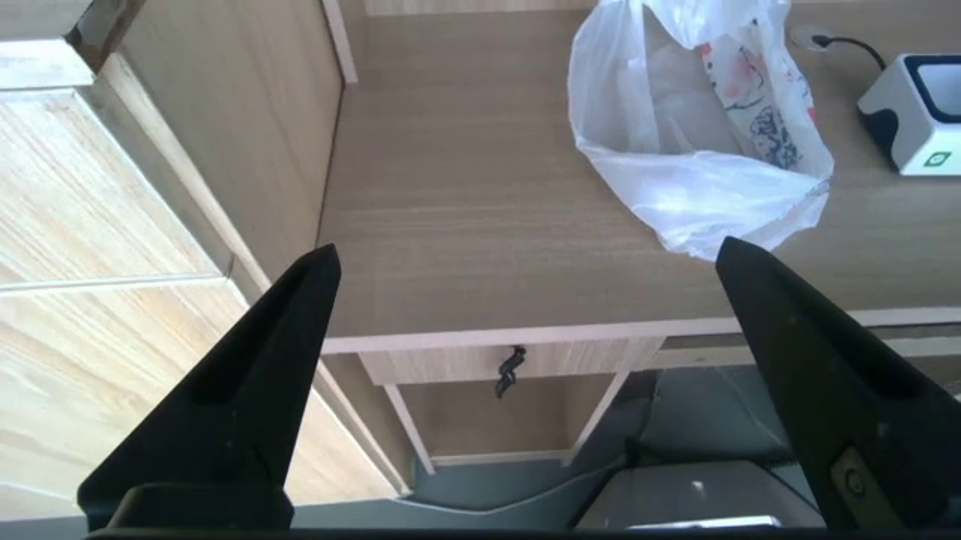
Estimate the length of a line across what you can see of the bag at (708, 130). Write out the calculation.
Real size: about 21.3 cm
Opposite edges: (572, 130), (816, 130)
Apparent size = 816 - 572 = 244 px
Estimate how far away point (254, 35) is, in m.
0.333
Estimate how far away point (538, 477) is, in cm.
101.1
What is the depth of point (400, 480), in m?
0.888
